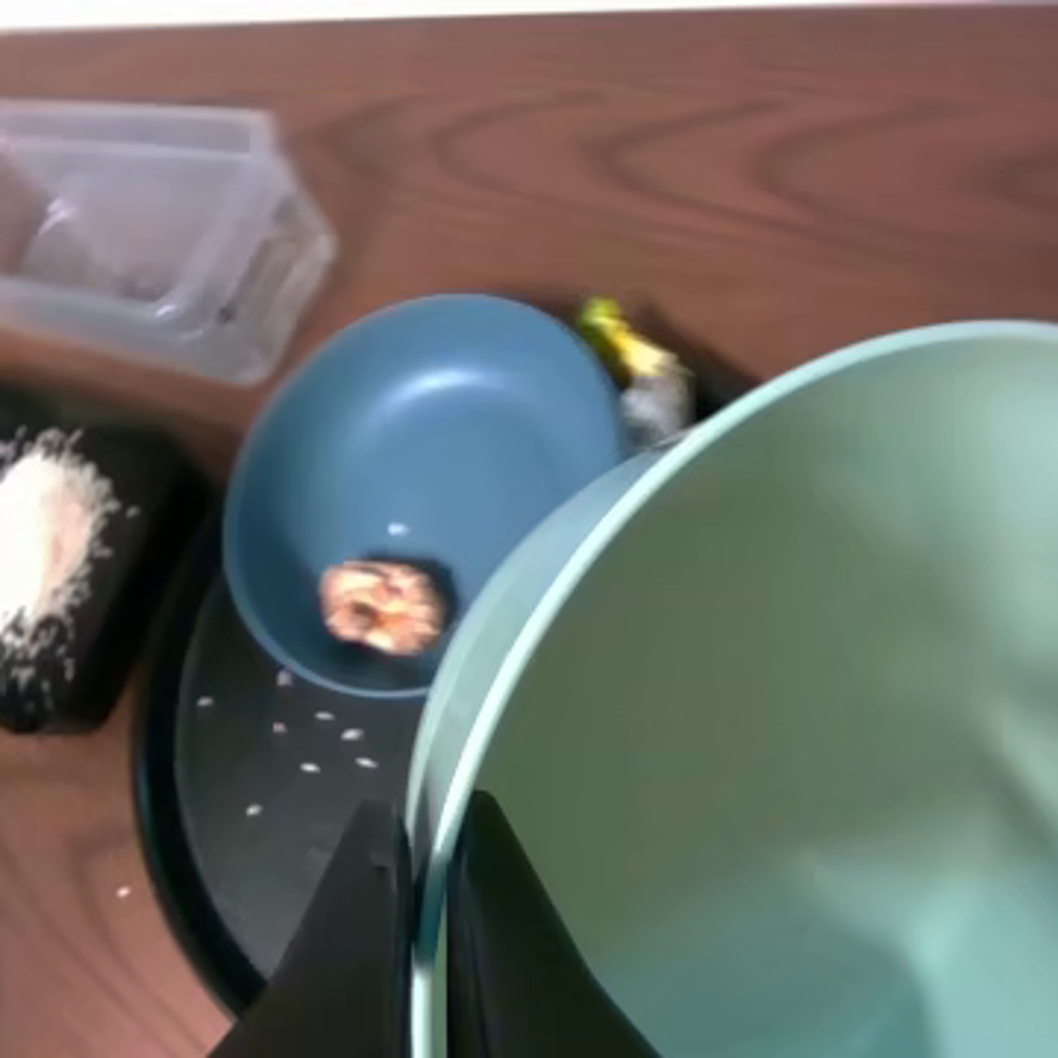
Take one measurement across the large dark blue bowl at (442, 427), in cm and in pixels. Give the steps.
Real size ≈ 20.6 cm
Edges: (264, 644), (543, 314)
Size in the image = √((543 − 264)² + (644 − 314)²) = 432 px
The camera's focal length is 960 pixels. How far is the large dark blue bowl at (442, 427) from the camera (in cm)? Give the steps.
Depth = focal length × real size / size in the image = 960 × 20.6 / 432 = 45.8 cm
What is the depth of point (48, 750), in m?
0.545
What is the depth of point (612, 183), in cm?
52.7
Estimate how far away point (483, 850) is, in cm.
8.4
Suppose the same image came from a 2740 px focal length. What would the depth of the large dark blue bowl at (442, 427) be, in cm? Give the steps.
Depth = focal length × real size / size in the image = 2740 × 20.6 / 432 = 130.7 cm
